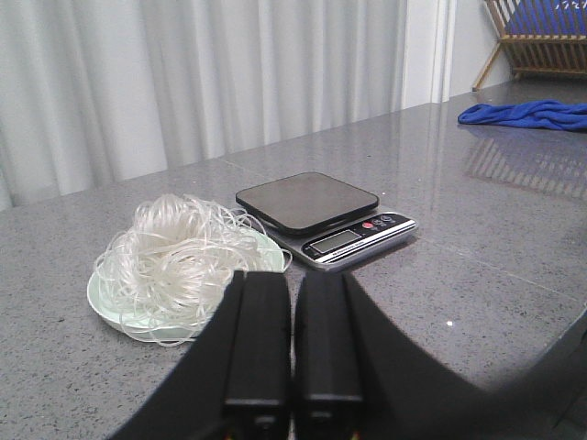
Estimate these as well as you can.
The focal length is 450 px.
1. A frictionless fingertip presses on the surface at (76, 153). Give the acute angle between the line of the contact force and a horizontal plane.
2 degrees
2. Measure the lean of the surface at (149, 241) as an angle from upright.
21 degrees
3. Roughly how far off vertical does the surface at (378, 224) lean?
86 degrees
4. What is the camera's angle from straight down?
65 degrees
